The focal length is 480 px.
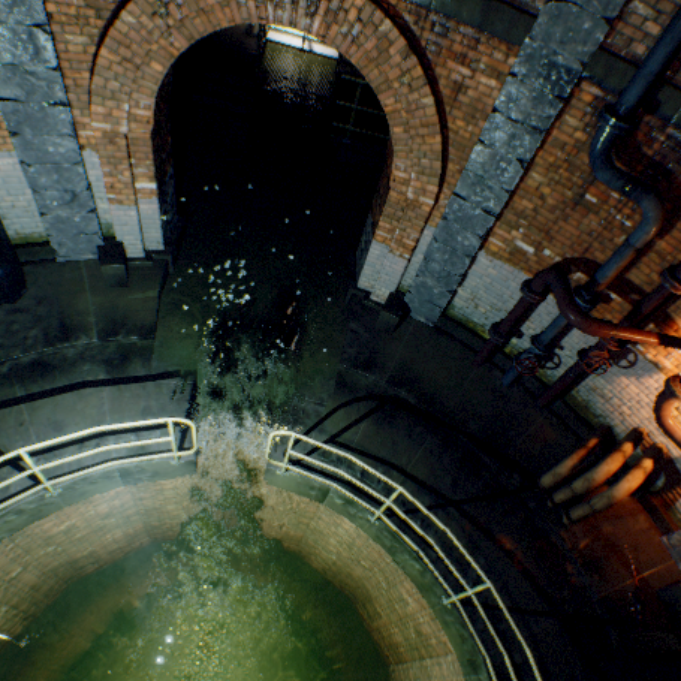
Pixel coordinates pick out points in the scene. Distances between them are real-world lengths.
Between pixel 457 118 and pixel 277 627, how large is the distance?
1500 centimetres

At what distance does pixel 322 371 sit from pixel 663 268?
16.3ft

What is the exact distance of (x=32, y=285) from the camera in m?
7.27

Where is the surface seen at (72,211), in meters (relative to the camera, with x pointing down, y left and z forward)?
(-1.74, 3.64, 6.87)

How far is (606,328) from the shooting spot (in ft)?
18.4

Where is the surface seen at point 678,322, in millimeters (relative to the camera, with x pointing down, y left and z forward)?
(-219, -4262, 5812)

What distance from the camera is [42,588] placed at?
868 centimetres

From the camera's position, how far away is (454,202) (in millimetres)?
6534

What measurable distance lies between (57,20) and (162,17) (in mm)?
1053

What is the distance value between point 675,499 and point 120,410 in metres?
7.99

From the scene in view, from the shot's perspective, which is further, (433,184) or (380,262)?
(380,262)

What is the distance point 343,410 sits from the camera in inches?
293

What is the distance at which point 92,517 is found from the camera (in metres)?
7.78

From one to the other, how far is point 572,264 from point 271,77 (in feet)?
34.3

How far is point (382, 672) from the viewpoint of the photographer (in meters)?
10.1

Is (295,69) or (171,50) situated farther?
(295,69)

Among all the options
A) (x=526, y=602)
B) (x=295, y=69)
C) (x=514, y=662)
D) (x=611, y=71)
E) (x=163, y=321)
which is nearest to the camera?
(x=611, y=71)

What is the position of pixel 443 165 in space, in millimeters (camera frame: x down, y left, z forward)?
(-2310, -1389, 6436)

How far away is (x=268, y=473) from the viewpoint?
6.88 m

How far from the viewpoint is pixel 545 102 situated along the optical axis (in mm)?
5278

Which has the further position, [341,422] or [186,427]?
[341,422]

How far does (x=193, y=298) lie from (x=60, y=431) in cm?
289

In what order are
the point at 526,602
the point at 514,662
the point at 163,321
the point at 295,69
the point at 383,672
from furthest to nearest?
the point at 295,69 → the point at 383,672 → the point at 163,321 → the point at 526,602 → the point at 514,662
